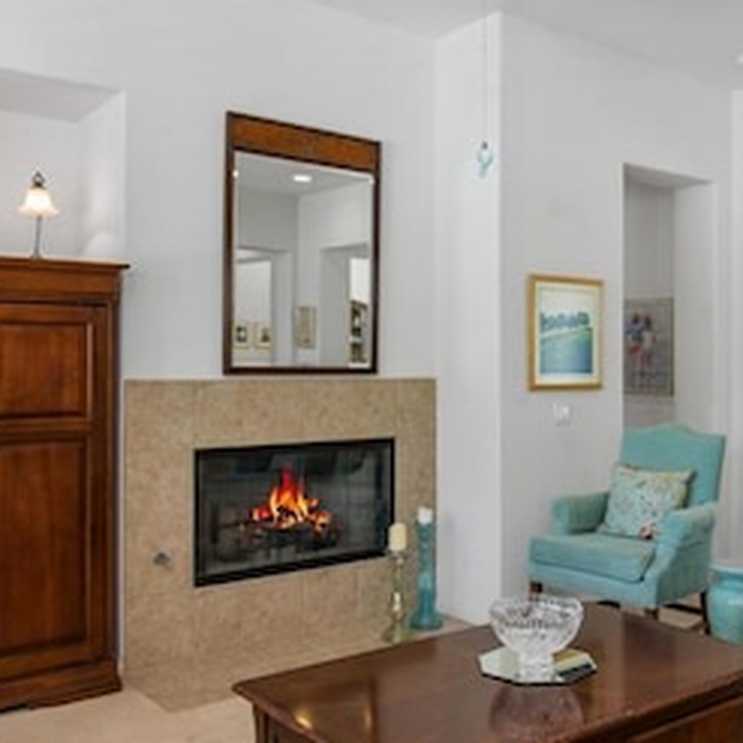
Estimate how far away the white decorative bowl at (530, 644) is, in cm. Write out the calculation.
Endpoints: (489, 622), (582, 622)
Physical size ~ 25.5 cm
Size in pixels = 582 - 489 = 93 px
Focal length ~ 940 px
Distance from the camera = focal length * physical size / size in pixels = 940 * 25.5 / 93 = 257.7 cm
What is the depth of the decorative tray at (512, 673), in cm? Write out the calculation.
Endpoints: (478, 666), (596, 668)
Physical size ~ 32.4 cm
Size in pixels = sqrt((596 - 478)**2 + (668 - 666)**2) = 118 px
Distance from the camera = focal length * physical size / size in pixels = 940 * 32.4 / 118 = 258.1 cm
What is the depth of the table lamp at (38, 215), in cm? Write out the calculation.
Endpoints: (40, 171), (32, 257)
Physical size ~ 36.0 cm
Size in pixels = sqrt((40 - 32)**2 + (257 - 171)**2) = 86 px
Distance from the camera = focal length * physical size / size in pixels = 940 * 36.0 / 86 = 393.5 cm
